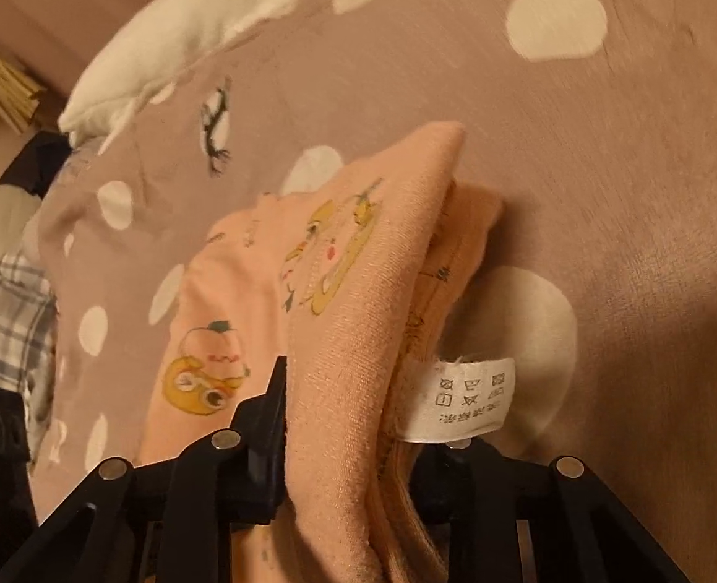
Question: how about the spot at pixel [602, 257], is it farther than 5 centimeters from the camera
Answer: Yep

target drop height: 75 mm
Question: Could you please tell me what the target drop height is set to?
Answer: The target drop height is set to 75 mm.

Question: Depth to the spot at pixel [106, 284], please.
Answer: 42.0 centimeters

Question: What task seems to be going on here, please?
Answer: Handling or folding a garment

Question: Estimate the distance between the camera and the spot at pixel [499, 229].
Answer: 13.8 centimeters

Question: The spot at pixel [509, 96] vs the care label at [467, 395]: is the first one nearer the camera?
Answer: Nope

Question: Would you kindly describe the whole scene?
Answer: A black two-jawed gripper is at a folded piece of orange-pink fabric with cartoon prints and a white tag. The fabric is on a mauve bedspread with pale spots. A white piece of fabric or cushion is at the upper left, and some plaid cloth is at the left edge.

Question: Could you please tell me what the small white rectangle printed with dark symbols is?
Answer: It is a fabric care label with washing symbols on it.

